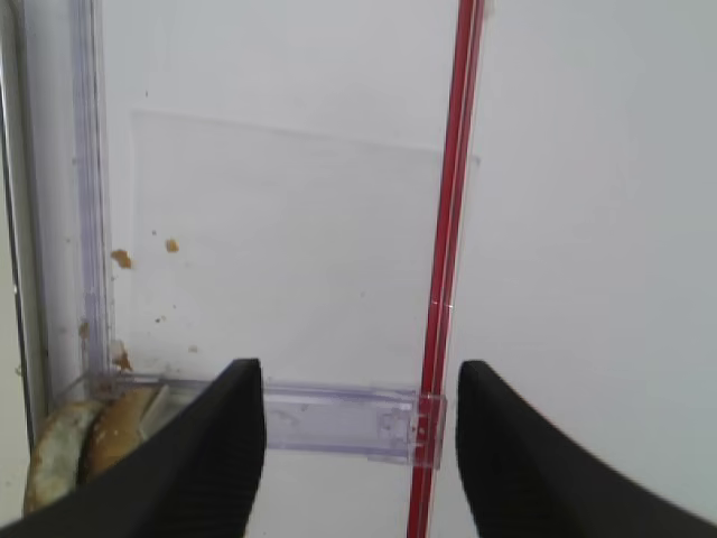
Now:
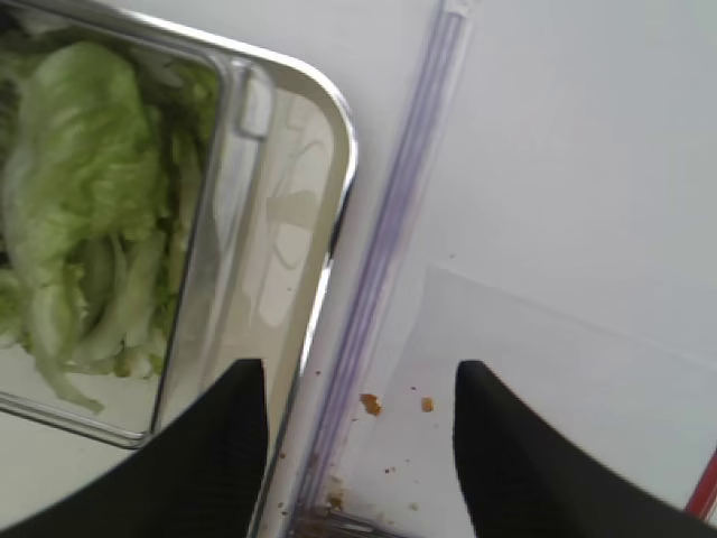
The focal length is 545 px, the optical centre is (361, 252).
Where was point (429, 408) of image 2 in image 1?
[175, 248]
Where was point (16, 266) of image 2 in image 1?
out of view
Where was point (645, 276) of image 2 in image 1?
[323, 74]
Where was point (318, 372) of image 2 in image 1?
[68, 239]
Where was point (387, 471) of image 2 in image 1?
[157, 321]
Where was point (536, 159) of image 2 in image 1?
out of view
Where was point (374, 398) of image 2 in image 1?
[124, 253]
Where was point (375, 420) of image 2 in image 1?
[132, 274]
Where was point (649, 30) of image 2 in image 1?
out of view
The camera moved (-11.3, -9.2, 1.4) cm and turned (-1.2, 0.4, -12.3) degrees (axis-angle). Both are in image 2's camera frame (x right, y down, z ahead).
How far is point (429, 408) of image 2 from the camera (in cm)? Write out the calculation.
Match in image 1: (175, 248)
Lens distortion: small
With the camera's turn undone = (175, 248) rotated by (1.2, -0.4, 12.3) degrees = (177, 197)
Disparity in x = 177 - 429 = -252 px
Pixels from centre = 177 - 361 = -184 px
Depth = (focal length · move right - pixels from centre · move ahead) / disparity = (545 · (-11.3) - (-184) · 1.4) / (-252) = (-6158.5 - (-257.6)) / (-252) = -5900.9 / (-252) = 23.4 cm
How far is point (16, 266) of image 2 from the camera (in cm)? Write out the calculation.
Match in image 1: out of view, so can't triangulate
Estimated depth ≈ 18.4 cm
